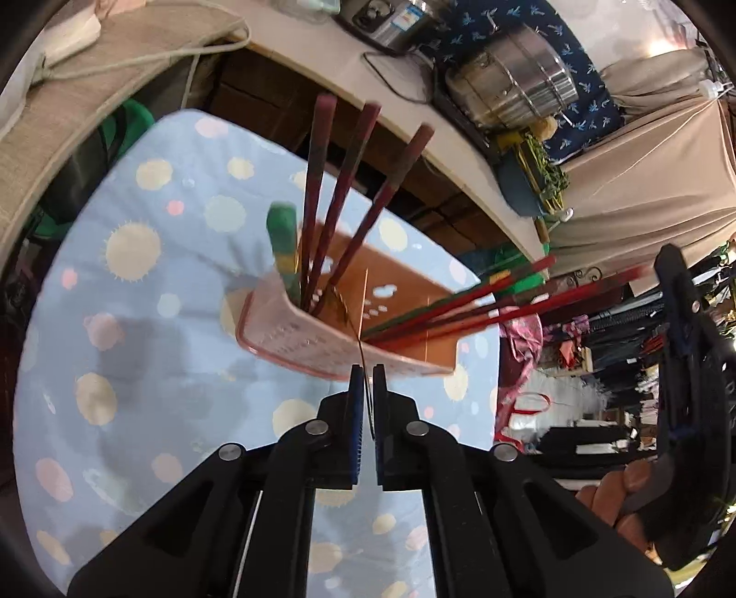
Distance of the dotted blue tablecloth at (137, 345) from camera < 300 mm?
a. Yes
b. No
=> a
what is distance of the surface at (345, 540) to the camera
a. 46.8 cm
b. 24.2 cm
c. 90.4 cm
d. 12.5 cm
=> b
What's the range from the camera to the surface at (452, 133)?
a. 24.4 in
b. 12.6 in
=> a
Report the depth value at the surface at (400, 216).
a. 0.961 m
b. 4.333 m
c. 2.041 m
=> a
